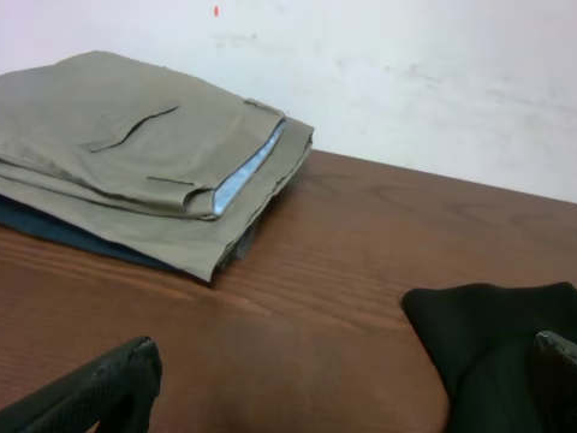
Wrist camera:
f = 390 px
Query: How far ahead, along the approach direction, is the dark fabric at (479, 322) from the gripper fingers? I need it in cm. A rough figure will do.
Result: 20cm
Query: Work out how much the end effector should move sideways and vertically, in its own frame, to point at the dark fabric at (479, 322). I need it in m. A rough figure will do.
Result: 0.12m to the right / 0.16m down
